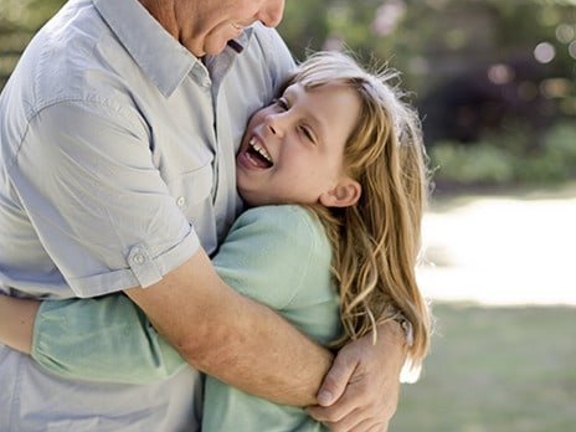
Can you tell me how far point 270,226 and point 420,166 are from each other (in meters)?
0.38

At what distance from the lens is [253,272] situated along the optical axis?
2157 mm

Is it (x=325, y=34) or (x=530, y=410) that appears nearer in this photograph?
(x=530, y=410)

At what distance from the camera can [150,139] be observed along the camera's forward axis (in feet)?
6.90

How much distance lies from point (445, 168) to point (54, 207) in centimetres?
1234

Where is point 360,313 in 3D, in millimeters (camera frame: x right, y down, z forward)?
(122, 163, 2321)

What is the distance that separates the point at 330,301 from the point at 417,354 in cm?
21

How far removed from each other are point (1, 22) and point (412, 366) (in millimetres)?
11136

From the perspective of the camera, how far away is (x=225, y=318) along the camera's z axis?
205cm

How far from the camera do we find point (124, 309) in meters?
2.09

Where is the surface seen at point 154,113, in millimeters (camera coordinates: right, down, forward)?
(-205, -158, 2113)

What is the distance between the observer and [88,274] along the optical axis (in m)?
2.01

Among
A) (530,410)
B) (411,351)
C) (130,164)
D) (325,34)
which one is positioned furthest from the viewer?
(325,34)

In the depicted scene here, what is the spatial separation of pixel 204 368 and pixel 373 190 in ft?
1.58

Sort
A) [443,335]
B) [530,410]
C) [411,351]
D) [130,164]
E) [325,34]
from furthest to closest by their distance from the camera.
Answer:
[325,34] > [443,335] > [530,410] > [411,351] > [130,164]

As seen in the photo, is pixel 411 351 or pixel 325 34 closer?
pixel 411 351

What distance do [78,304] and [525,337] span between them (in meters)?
5.07

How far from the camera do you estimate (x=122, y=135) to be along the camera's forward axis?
2.00m

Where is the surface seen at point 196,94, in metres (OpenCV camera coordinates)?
(-0.15, -0.20, 2.21)

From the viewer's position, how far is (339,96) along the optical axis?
2.35 m

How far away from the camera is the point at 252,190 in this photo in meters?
2.33

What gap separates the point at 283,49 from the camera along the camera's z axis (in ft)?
8.48
